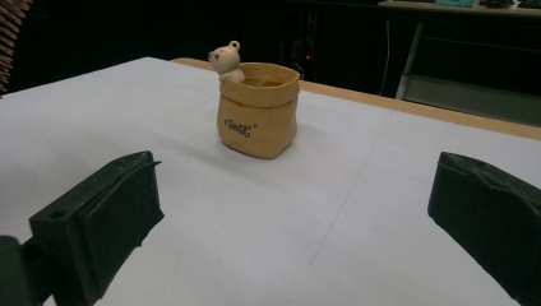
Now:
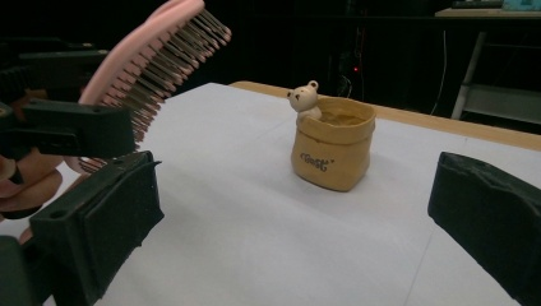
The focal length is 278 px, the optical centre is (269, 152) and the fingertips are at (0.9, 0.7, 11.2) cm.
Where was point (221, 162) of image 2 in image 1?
[144, 132]
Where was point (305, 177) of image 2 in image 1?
[232, 146]
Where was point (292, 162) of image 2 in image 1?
[219, 131]
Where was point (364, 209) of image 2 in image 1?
[287, 175]
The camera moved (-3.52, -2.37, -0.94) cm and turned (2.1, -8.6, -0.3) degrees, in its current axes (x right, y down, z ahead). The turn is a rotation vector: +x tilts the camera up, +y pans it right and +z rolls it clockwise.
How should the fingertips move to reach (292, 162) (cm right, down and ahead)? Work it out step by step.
Same point in image 1: (219, 131)
Lens distortion: small
Corrected for the turn = (219, 131) rotated by (-2.1, 8.6, 0.3) degrees = (261, 141)
Shift in x = 261 − 292 = -31 px
Pixels from centre = 261 − 269 = -8 px
Depth = (focal length × move right − pixels from centre × move ahead) / shift = (278 × (-3.52) − (-8) × (-0.94)) / (-31) = (-978.56 − 7.52) / (-31) = -986.08 / (-31) = 31.8 cm
Right of the camera = (x − centre x) × depth / focal length = (292 − 269) × 31.8 / 278 = 2.6 cm
Down from the camera = (y − centre y) × depth / focal length = (162 − 152) × 31.8 / 278 = 1.1 cm
Offset = (right, down, depth) − fingertips = (2.6, 1.1, 31.8) − (0.9, 0.7, 11.2) = (1.7, 0.4, 20.6) cm
Would the fingertips close on that exact spot? no
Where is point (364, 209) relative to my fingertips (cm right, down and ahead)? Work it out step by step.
Same point in image 1: (287, 175)
Lens distortion: small
Corrected for the turn = (287, 175) rotated by (-2.1, 8.6, 0.3) degrees = (330, 186)
Shift in x = 330 − 364 = -34 px
Pixels from centre = 330 − 269 = 61 px
Depth = (focal length × move right − pixels from centre × move ahead) / shift = (278 × (-3.52) − 61 × (-0.94)) / (-34) = (-978.56 − (-57.34)) / (-34) = -921.22 / (-34) = 27.1 cm
Right of the camera = (x − centre x) × depth / focal length = (364 − 269) × 27.1 / 278 = 9.3 cm
Down from the camera = (y − centre y) × depth / focal length = (209 − 152) × 27.1 / 278 = 5.6 cm
Offset = (right, down, depth) − fingertips = (9.3, 5.6, 27.1) − (0.9, 0.7, 11.2) = (8.4, 4.9, 15.9) cm
Would the fingertips close on that exact spot? no
